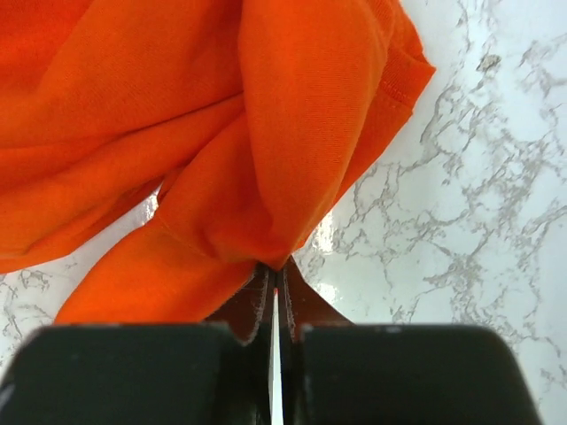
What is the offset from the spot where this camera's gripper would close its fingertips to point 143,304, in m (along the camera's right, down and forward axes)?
(-0.060, 0.020, 0.006)

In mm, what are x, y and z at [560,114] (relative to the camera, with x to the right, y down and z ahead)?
(150, -53, 185)

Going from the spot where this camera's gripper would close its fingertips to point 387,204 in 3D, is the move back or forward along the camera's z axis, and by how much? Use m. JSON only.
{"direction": "forward", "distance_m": 0.038}

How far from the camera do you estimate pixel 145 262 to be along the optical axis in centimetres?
15.8

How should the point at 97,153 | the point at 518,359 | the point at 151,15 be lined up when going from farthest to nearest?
the point at 518,359 > the point at 97,153 > the point at 151,15

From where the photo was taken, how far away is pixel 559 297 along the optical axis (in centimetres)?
20.3

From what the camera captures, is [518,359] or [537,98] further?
[518,359]

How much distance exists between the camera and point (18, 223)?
0.133m

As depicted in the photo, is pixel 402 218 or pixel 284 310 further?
pixel 402 218

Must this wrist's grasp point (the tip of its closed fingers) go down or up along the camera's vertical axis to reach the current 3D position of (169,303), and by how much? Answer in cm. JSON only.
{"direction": "down", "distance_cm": 2.0}

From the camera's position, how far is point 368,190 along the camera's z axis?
185 millimetres

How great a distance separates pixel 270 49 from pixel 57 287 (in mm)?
165

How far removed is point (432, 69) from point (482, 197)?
0.249 ft

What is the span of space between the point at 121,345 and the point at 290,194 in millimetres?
92

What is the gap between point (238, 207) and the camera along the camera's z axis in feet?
0.475

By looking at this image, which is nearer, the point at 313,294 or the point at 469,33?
the point at 313,294

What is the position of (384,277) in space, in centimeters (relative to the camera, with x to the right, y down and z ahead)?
(5.7, 3.6, 19.3)

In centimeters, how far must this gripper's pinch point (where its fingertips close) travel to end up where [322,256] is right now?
4.7

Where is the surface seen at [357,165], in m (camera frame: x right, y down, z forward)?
(0.037, -0.023, 0.169)

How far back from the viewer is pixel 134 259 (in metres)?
0.159

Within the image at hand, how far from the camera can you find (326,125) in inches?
4.41

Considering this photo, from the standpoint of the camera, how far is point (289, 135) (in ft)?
0.373

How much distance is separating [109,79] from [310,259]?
0.125 metres

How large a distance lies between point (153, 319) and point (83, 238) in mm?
54

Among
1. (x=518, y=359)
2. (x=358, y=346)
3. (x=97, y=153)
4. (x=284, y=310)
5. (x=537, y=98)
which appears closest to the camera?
(x=358, y=346)

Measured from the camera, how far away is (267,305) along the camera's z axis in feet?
0.299

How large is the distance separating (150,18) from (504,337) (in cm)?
24.3
